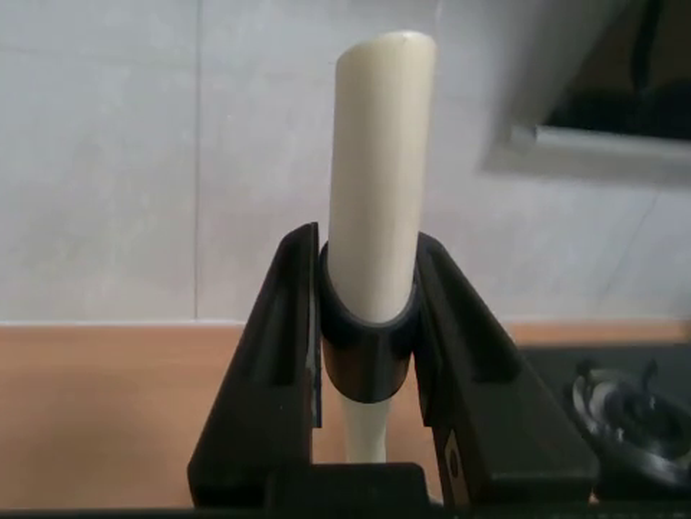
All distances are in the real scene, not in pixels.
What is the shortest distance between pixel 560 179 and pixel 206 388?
63.2 centimetres

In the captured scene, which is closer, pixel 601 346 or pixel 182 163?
pixel 182 163

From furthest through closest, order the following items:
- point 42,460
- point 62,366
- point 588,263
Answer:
point 588,263, point 62,366, point 42,460

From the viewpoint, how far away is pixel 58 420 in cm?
51.7

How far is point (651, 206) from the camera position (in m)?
0.851

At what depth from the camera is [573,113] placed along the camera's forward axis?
0.597m

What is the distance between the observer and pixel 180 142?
23.25 inches

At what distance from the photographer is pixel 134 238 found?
2.135 feet

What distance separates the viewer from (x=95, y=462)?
485 millimetres

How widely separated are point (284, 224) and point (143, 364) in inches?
10.98

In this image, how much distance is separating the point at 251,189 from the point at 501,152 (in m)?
0.377

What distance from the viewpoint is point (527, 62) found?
642 millimetres

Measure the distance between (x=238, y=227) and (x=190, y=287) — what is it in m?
0.133

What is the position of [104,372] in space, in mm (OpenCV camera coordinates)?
(-318, 149, 590)

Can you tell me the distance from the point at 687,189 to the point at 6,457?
3.573 ft

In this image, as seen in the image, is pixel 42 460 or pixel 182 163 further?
pixel 182 163

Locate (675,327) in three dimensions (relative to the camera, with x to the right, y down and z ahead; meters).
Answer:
(0.700, 0.145, 1.004)

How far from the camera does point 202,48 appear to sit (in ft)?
1.765

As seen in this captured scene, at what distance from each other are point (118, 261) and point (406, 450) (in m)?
0.477

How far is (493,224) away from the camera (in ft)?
2.564

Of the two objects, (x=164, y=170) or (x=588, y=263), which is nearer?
(x=164, y=170)

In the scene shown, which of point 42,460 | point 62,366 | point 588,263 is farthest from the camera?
point 588,263

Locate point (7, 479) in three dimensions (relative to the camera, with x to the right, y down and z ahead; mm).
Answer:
(-345, 224, 448)
